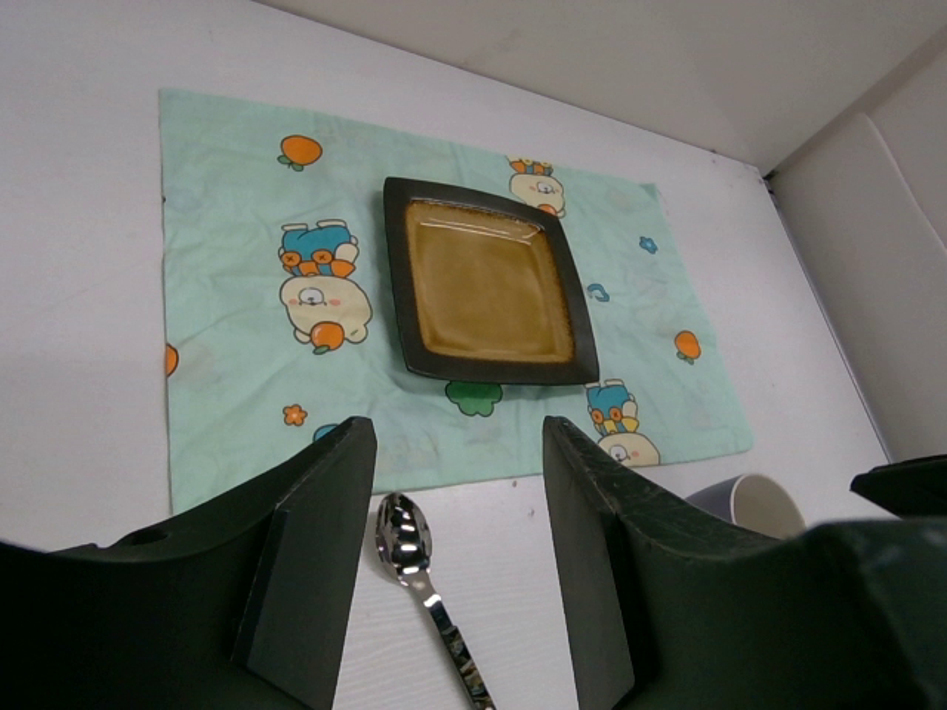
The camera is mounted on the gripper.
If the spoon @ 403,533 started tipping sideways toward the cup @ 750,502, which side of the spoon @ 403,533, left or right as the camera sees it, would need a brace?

Right

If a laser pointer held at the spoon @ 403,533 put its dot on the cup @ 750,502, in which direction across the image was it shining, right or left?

Right

